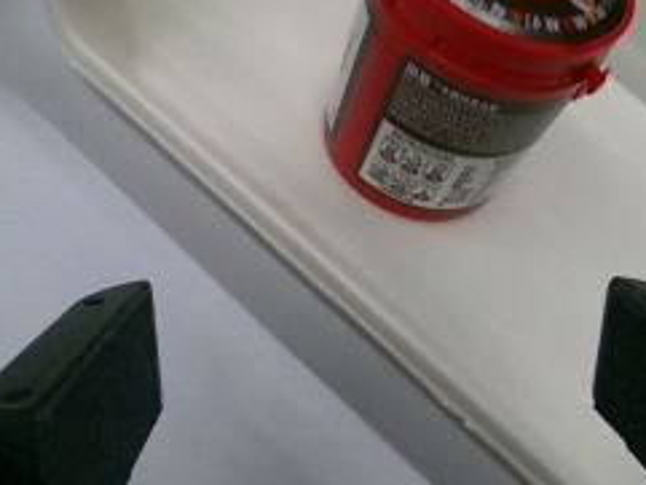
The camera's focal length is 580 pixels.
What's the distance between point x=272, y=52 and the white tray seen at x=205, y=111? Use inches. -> about 1.5 in
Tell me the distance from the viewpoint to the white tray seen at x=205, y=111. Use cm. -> about 19.5 cm
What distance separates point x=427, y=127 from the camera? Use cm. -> about 15.5 cm
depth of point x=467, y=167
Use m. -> about 0.166 m
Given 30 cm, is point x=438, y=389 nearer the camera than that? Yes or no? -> yes
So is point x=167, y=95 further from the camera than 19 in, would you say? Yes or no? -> no
